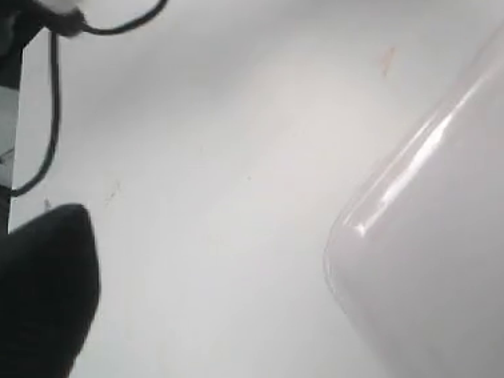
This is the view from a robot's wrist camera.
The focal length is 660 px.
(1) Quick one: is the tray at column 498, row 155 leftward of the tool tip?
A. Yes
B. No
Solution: B
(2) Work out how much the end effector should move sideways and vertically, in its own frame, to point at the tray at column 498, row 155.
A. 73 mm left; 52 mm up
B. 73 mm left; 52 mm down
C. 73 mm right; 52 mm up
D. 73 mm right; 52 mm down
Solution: D
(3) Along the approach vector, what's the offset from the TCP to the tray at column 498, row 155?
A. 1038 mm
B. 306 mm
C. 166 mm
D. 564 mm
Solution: C
